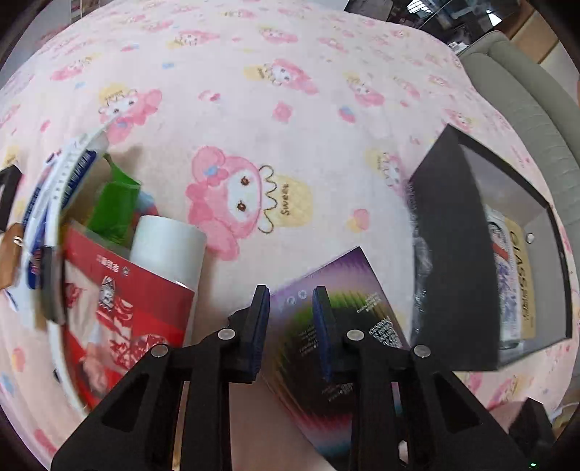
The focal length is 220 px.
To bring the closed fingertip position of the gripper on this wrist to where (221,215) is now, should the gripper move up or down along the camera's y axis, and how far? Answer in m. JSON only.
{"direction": "up", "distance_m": 0.049}

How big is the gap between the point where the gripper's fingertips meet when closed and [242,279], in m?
0.031

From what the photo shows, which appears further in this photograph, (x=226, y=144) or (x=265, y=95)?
(x=265, y=95)

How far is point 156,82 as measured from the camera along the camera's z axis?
17.6 centimetres

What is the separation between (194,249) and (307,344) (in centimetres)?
8.3

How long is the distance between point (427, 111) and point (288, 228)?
0.433 metres

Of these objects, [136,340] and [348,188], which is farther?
[348,188]

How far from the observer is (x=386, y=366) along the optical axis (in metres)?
0.060

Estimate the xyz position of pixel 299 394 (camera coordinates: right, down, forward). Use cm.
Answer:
(0.6, 9.6, 11.0)

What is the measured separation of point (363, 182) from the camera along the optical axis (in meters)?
0.204

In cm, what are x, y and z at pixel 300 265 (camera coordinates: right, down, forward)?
(0.8, 2.1, 15.3)

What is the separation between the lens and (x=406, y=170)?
252 mm

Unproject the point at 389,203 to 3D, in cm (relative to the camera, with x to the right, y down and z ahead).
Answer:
(10.3, -3.3, 21.0)

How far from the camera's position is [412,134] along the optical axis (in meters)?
0.291

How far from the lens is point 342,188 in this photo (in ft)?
0.622

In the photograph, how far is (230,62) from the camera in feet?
0.714

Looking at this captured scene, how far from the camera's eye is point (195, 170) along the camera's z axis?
154 mm

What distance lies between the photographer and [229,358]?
6.9 centimetres

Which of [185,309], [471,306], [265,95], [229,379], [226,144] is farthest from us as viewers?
[265,95]

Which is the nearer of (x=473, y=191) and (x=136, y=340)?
(x=136, y=340)

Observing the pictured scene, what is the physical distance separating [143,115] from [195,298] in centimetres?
18.0

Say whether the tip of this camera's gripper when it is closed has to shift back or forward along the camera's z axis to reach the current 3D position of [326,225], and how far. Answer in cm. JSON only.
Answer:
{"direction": "forward", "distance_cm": 4.0}

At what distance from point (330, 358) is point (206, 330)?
0.269 feet

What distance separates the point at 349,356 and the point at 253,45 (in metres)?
0.392

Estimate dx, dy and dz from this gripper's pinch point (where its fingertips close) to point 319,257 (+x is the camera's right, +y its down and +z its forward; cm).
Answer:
(2.3, -1.9, 2.9)

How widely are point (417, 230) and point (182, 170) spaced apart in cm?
23.4

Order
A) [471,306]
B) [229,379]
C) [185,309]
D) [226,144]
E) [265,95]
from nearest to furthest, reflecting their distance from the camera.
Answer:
[229,379] → [185,309] → [471,306] → [226,144] → [265,95]
